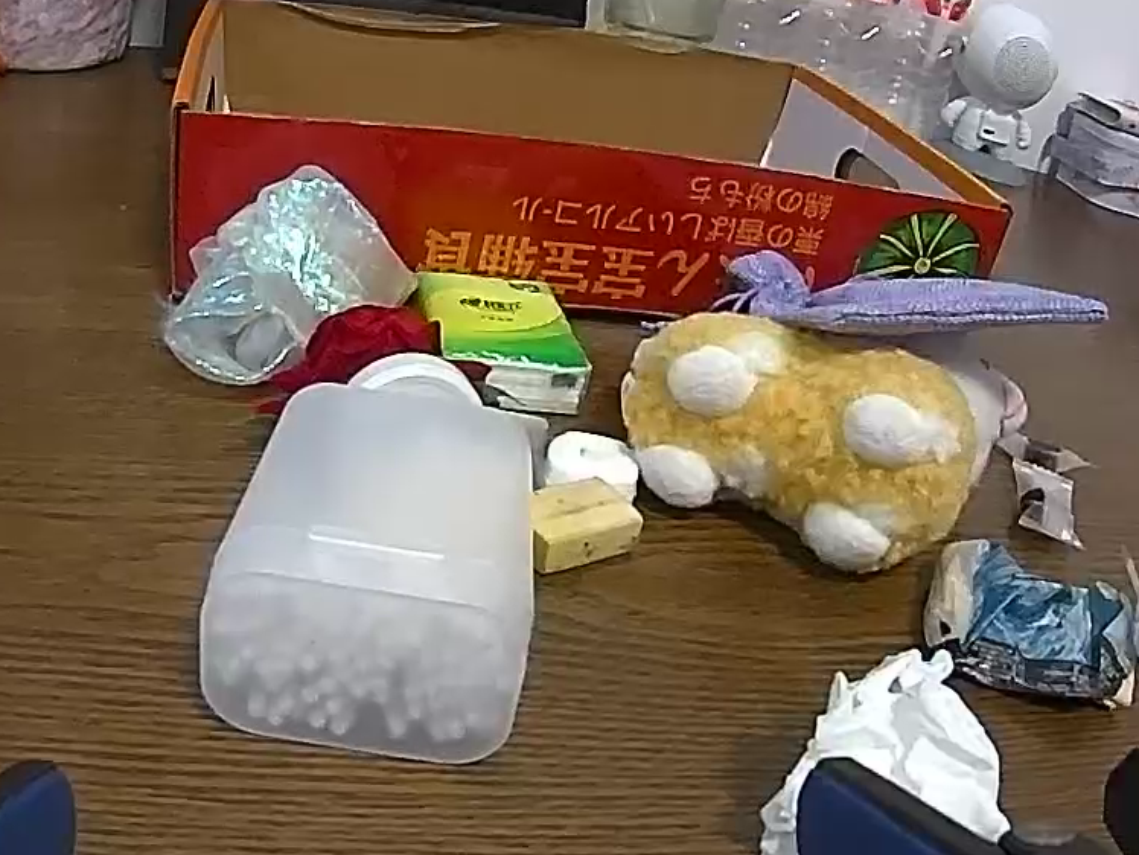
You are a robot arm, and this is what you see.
Should the operator aim the camera further left or right to push the blue wrapper out of the frame sooner?
Answer: Left.
If this photo were cropped to just its left half, would most of the crumpled white tissue survive the crop?
Answer: No.
For someone opposite the camera, to bring the yellow plush toy closer to the green tissue pack, should I say move it to your right or left?
Answer: Right.
Viewing this photo upside down, on which side of the blue wrapper does the yellow plush toy appear: right or left?
Answer: Right.
After mirroring the image horizontally, which of the two has the larger x coordinate, the crumpled white tissue or the translucent plastic bottle located at column 376, row 567?
Answer: The translucent plastic bottle.
